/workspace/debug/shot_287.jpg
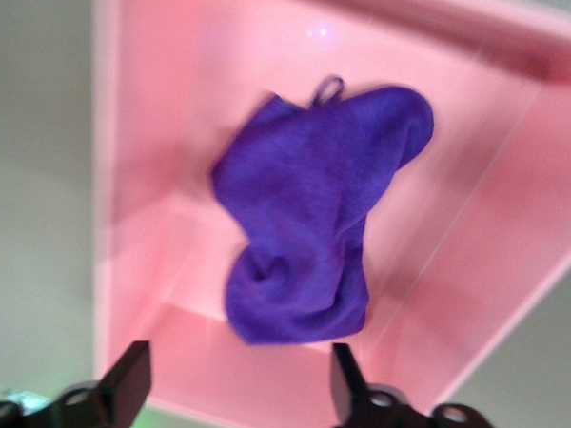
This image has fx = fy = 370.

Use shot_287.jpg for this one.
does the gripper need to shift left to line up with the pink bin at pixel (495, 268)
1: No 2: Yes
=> 1
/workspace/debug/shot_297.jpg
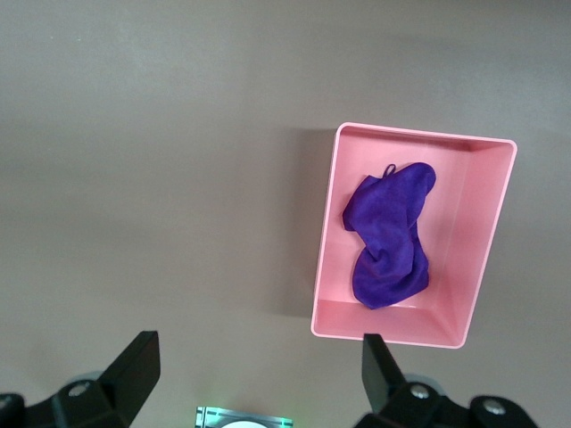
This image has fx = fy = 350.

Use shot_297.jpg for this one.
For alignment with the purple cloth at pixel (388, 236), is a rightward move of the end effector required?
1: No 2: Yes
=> 2
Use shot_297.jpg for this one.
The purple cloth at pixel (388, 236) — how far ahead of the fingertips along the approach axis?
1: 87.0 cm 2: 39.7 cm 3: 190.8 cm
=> 2
